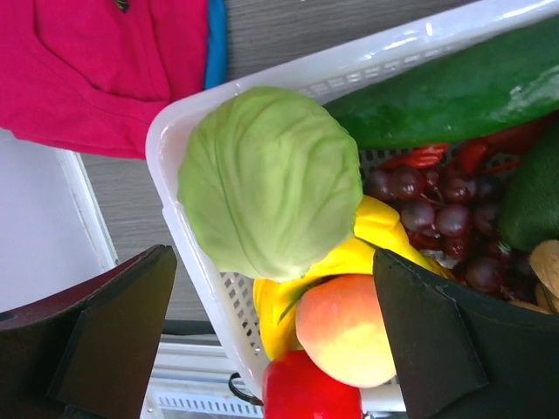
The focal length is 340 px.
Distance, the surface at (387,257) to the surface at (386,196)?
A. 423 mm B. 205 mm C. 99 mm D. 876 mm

C. 99 mm

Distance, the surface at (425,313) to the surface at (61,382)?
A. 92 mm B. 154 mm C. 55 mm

A. 92 mm

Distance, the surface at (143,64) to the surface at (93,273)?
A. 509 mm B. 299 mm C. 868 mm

B. 299 mm

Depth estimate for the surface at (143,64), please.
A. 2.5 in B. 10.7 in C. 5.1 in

B. 10.7 in

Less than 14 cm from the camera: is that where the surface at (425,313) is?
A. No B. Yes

B. Yes

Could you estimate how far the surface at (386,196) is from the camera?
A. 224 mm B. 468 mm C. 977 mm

A. 224 mm

